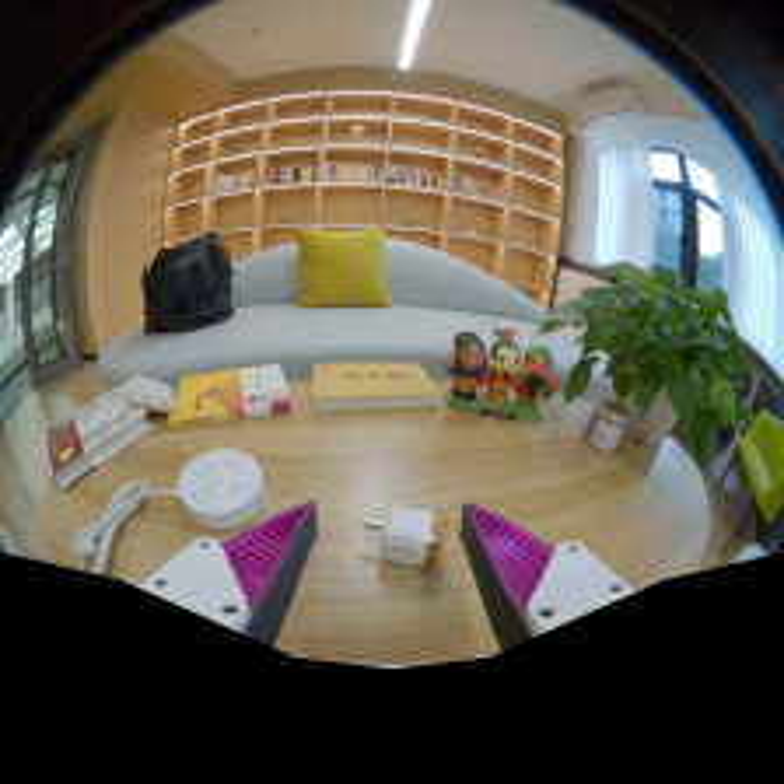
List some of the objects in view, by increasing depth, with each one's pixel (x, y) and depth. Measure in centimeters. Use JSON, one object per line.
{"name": "white plug adapter", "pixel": [404, 533], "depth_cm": 23.1}
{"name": "white round power strip", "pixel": [222, 488], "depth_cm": 27.1}
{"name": "small white bottle", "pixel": [607, 421], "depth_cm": 40.7}
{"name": "yellow book", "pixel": [243, 393], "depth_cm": 45.9}
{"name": "colorful figurine", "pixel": [537, 369], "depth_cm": 47.4}
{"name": "colorful figurine", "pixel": [505, 355], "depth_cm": 47.9}
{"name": "colorful figurine", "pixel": [467, 362], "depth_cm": 48.2}
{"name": "yellow book", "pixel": [337, 386], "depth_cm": 49.7}
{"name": "black backpack", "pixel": [187, 288], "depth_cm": 82.6}
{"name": "yellow pillow", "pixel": [337, 267], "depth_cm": 122.8}
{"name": "gray sofa", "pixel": [435, 295], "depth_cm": 141.0}

